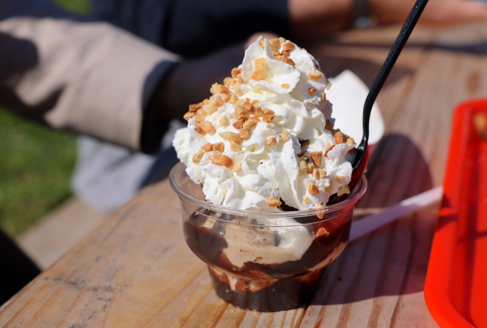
What's the depth to the clear plastic cup seen at (264, 246)? 259 millimeters.
How far is the cup rim seen at (262, 214) from the dark sleeve cuff seen at (155, 108)? 252 millimeters.
Is distance camera to the white plastic straw seen at (395, 212) smaller than 200 millimeters? Yes or no? No.
Check whether the distance from the camera to the dark sleeve cuff seen at (155, 108) exceeds 740 millimeters. Yes or no? No.
does the cup rim seen at (262, 214) exceed 100 millimeters in distance from the camera
Yes or no? Yes.
Distance of the spot at (400, 262) from camera < 200 millimeters? Yes or no? No.
So how far is the clear plastic cup seen at (264, 246) from the spot at (195, 69)? 253 millimeters.
